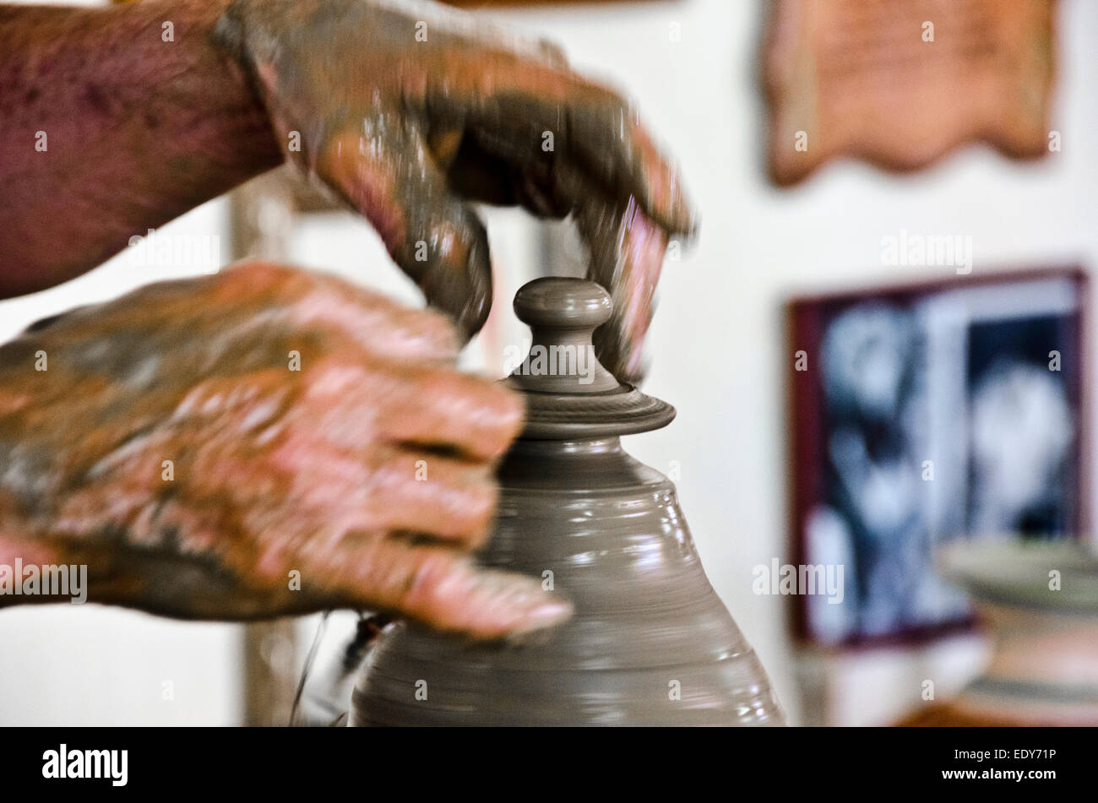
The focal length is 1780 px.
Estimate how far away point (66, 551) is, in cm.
49.0
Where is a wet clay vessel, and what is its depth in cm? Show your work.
Pixel: (580, 558)
Edges: (577, 723), (589, 282)
Apparent size = sqrt((589 - 577)^2 + (723 - 282)^2) = 441 px
Real size: about 13.9 cm
Distance = focal length * real size / apparent size = 1780 * 13.9 / 441 = 56.1 cm
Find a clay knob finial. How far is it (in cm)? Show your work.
Pixel: (562, 336)
Edges: (559, 277), (566, 393)
Apparent size = sqrt((566 - 559)^2 + (393 - 277)^2) = 116 px
Real size: about 3.8 cm
Distance = focal length * real size / apparent size = 1780 * 3.8 / 116 = 58.3 cm
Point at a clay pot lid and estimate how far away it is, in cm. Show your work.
Pixel: (574, 366)
Edges: (535, 279), (605, 435)
Apparent size = sqrt((605 - 535)^2 + (435 - 279)^2) = 171 px
Real size: about 5.5 cm
Distance = focal length * real size / apparent size = 1780 * 5.5 / 171 = 57.3 cm
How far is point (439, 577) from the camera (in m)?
0.479
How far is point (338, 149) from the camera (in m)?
0.545
